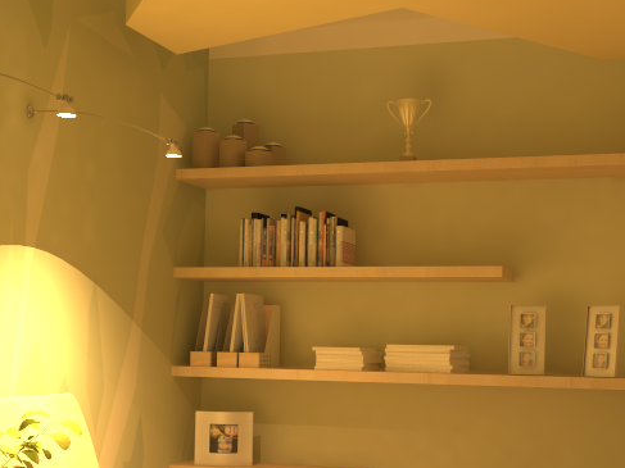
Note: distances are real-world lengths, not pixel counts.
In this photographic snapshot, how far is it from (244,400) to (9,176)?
1.66m

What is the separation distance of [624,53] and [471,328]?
1181 mm

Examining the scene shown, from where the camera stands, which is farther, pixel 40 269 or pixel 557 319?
pixel 557 319

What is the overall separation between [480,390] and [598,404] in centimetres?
45

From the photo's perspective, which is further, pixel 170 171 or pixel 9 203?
pixel 170 171

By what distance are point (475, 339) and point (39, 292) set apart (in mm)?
1752

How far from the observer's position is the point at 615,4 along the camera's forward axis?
11.9 feet

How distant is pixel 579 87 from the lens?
4.47 metres

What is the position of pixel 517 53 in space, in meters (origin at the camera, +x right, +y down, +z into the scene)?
(0.81, -0.71, 4.56)

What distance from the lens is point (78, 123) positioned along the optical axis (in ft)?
12.9

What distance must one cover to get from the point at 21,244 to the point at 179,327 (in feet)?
3.90

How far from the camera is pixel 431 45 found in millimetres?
4673

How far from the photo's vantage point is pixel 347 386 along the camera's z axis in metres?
4.64

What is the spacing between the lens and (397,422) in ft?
15.0

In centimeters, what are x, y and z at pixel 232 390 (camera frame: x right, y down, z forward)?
(-34, 67, 480)

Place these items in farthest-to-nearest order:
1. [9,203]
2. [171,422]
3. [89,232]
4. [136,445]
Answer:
[171,422] → [136,445] → [89,232] → [9,203]

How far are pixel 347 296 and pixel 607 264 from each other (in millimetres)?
1043

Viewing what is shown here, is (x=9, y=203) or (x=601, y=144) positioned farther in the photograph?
(x=601, y=144)

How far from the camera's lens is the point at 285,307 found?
4.76 meters

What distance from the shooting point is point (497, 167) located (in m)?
4.23

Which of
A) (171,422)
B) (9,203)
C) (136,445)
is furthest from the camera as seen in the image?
(171,422)

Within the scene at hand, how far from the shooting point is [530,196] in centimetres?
448

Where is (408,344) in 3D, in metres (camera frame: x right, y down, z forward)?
(0.39, 0.45, 4.57)
